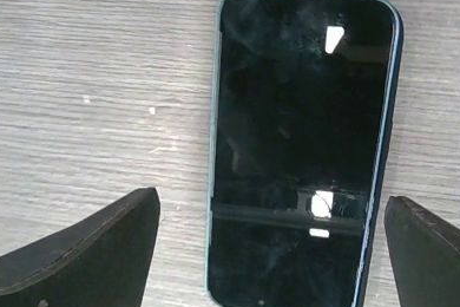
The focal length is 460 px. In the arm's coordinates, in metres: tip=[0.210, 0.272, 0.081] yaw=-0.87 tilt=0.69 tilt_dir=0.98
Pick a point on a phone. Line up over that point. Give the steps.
Phone: pixel (300, 154)
Going straight down, the gripper lands at: (296, 171)
Error right in the picture ≈ 0.001 m
Error up in the picture ≈ 0.008 m
Picture right, in the arm's axes = (cos(yaw), sin(yaw)) = (cos(-0.87), sin(-0.87)) = (0.645, -0.764)
Picture up, in the arm's axes = (-sin(yaw), cos(yaw)) = (0.764, 0.645)
Move = error right × picture right + error up × picture up = 0.001 × (0.645, -0.764) + 0.008 × (0.764, 0.645) = (0.007, 0.004) m
Target = tip + move = (0.210, 0.272) + (0.007, 0.004) = (0.217, 0.276) m
Length of the move = √(0.007² + 0.004²) = 0.008 m
Lined up before moving (within 0.02 m)? 0.008 < 0.02, so yes
